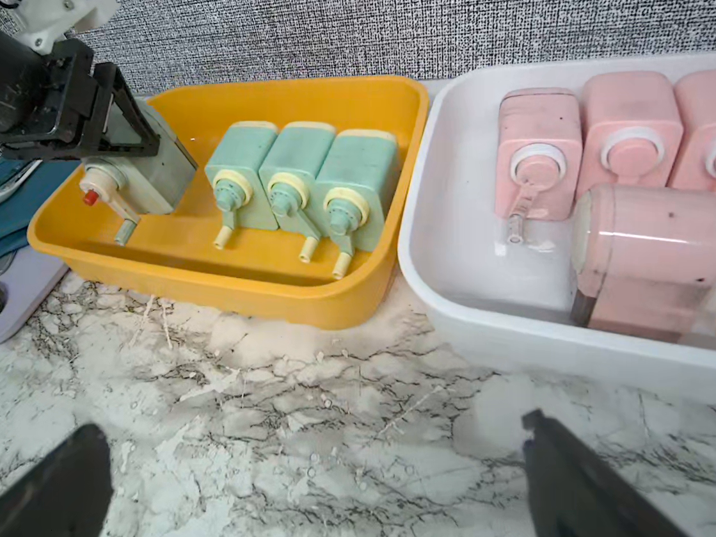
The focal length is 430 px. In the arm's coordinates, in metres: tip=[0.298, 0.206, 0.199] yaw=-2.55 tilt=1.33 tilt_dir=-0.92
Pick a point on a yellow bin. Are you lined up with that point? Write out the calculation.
Yellow bin: pixel (341, 302)
Where the gripper would land if lowered straight down: below the image
Gap right in the image: about -0.019 m
Gap up in the image: about 0.139 m
Image right, in the arm's axes = (cos(yaw), sin(yaw)) = (cos(-2.55), sin(-2.55)) = (-0.830, -0.558)
Image up, in the arm's axes = (-sin(yaw), cos(yaw)) = (0.558, -0.830)
Move = gap right * image right + gap up * image up = -0.019 * (-0.830, -0.558) + 0.139 * (0.558, -0.830) = (0.093, -0.105) m
Target = tip + move = (0.298, 0.206) + (0.093, -0.105) = (0.391, 0.101) m
Length of the move = sqrt(0.093^2 + (-0.105)^2) = 0.140 m
Lined up (within 0.02 m)? 0.140 >= 0.02, so no
